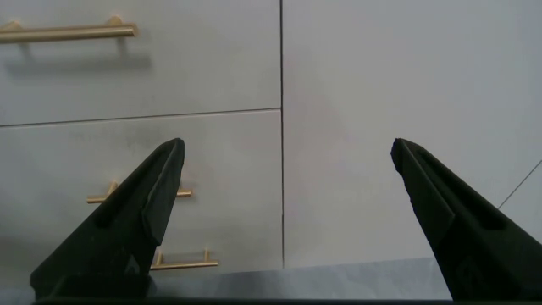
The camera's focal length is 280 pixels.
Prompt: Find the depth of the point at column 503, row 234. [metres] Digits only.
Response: 0.073

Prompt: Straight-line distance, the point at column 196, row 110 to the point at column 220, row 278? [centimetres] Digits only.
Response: 52.3

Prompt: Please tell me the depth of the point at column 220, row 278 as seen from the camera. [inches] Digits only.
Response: 26.9

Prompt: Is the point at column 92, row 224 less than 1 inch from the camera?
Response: no

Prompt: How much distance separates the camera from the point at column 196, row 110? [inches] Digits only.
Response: 12.1

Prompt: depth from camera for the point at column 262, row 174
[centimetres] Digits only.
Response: 39.3

